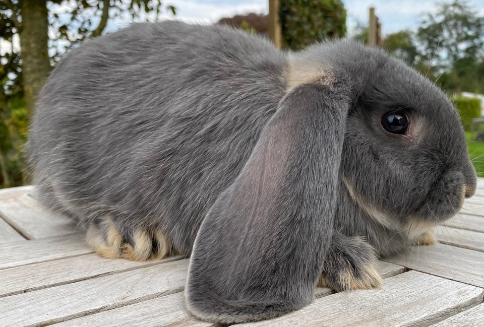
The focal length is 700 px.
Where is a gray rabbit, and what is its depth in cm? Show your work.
Location: (247, 160)
Opposite edges: (32, 133), (474, 187)
Size in the image = √((474 - 32)² + (187 - 133)²) = 445 px
True size ≈ 33.0 cm
Distance from the camera = focal length · true size / size in the image = 700 · 33.0 / 445 = 51.9 cm
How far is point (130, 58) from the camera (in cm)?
59.6
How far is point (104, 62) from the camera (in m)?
0.608
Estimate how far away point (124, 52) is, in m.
0.604
